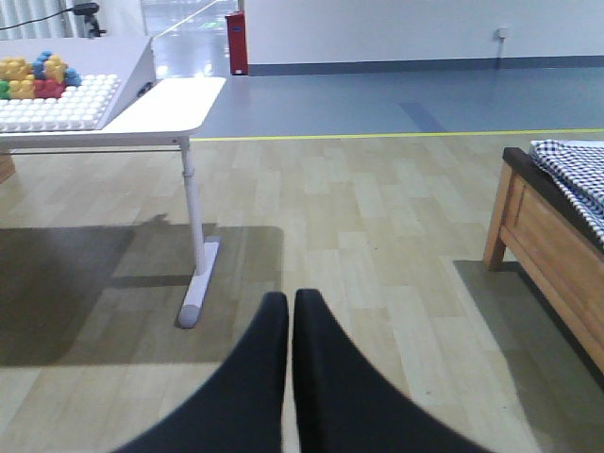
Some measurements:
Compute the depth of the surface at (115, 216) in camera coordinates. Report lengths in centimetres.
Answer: It's about 207.6 centimetres away.
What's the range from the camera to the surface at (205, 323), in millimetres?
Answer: The depth is 1446 millimetres.
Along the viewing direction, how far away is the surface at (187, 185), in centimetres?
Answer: 145.4 centimetres, roughly.
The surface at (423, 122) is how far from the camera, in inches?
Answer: Its depth is about 124.3 inches.
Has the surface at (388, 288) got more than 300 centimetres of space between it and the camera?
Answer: no
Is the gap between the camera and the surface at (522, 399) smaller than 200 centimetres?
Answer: yes
